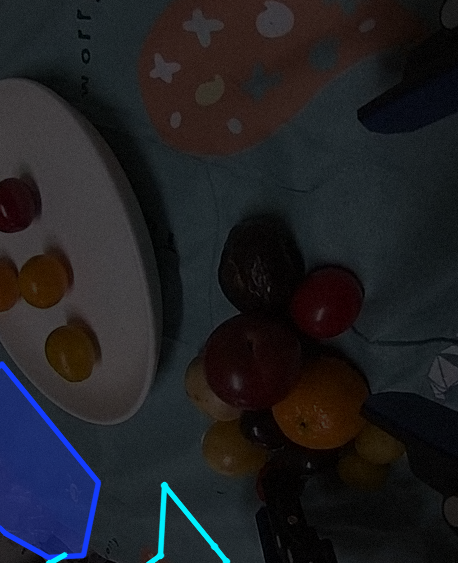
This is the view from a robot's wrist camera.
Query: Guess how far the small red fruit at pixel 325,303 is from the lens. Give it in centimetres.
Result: The scene depth at the small red fruit at pixel 325,303 is 18 centimeters.
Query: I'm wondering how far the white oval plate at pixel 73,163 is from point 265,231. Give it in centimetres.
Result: The distance separating point 265,231 and the white oval plate at pixel 73,163 is roughly 15 centimeters.
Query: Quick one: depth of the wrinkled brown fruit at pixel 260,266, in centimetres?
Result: The wrinkled brown fruit at pixel 260,266 sits 18 centimeters from the camera.
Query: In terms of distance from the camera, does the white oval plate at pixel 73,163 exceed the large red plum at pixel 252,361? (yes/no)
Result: yes
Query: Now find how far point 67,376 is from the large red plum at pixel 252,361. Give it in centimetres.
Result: The Euclidean distance from the large red plum at pixel 252,361 to point 67,376 measures 19 centimeters.
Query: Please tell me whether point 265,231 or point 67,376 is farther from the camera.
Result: Seen from the camera, of point 265,231 and point 67,376 the further one is point 67,376.
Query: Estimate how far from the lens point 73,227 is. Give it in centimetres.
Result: The range from the camera to point 73,227 is 28 centimeters.
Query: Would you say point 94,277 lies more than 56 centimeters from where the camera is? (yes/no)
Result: no
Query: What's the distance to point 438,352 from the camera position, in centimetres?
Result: From the lens, point 438,352 is about 17 centimeters away.
